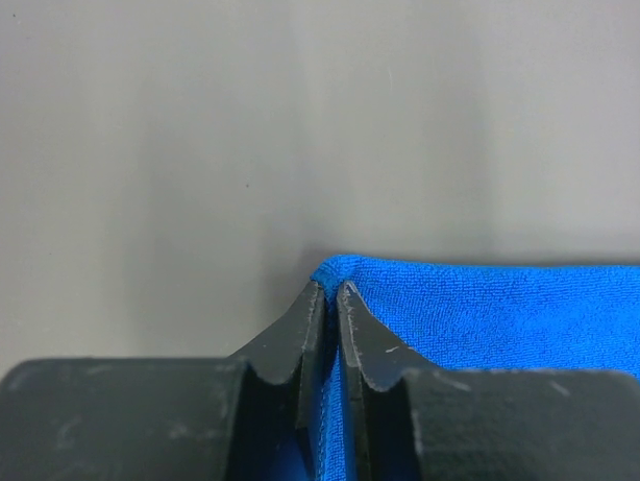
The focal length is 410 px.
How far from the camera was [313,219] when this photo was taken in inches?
6.00

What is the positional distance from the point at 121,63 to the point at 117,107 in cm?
1.6

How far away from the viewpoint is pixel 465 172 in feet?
0.55

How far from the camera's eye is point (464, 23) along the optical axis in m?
0.17

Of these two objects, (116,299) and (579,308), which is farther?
(579,308)

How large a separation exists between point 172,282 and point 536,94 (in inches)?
6.80

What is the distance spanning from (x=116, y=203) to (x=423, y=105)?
4.83 inches

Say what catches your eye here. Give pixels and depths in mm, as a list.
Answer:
- blue towel [509,311]: 160 mm

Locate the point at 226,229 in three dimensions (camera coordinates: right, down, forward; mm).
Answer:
(-33, -4, 145)

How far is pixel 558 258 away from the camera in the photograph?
177 mm

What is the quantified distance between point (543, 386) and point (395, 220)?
0.13m

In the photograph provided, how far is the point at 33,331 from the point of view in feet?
0.42

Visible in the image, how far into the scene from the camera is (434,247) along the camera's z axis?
16.3 centimetres

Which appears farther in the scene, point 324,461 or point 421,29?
point 421,29

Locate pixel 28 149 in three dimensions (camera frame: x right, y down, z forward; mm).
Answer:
(-94, -29, 132)

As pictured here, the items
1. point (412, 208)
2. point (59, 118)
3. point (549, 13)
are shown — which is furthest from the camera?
point (549, 13)

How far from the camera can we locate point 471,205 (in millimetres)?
168

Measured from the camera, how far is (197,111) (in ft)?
0.48
